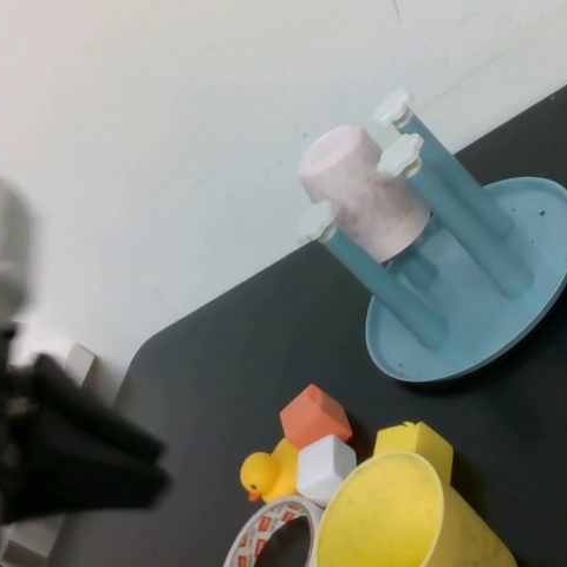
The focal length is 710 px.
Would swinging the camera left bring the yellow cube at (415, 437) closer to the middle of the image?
no
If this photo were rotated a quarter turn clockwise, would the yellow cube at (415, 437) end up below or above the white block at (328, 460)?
below
